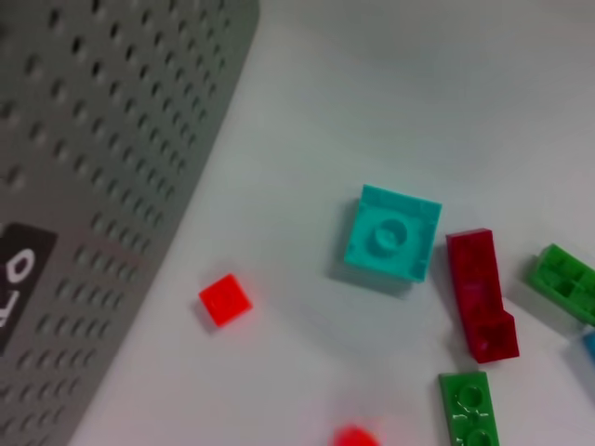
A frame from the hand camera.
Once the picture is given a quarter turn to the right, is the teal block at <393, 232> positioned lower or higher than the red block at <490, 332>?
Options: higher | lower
higher
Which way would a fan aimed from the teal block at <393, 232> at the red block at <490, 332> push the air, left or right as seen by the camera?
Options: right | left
right
